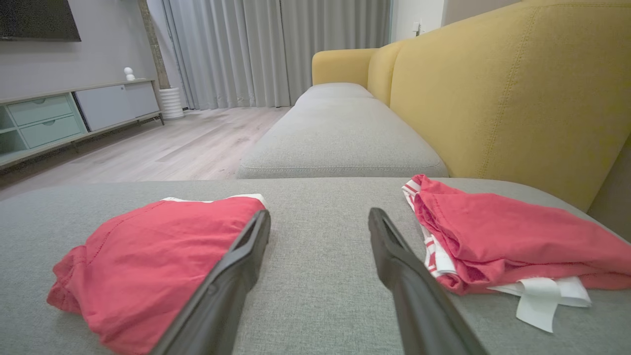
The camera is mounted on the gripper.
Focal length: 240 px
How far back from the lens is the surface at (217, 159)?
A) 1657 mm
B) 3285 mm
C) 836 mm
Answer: A
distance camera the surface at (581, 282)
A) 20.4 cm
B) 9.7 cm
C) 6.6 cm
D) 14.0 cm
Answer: A
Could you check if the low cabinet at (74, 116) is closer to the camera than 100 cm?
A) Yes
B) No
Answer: B
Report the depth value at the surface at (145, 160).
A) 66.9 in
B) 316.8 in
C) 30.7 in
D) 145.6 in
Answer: A
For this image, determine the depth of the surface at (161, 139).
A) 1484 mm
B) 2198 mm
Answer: B
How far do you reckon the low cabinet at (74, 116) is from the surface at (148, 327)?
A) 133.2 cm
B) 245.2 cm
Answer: B
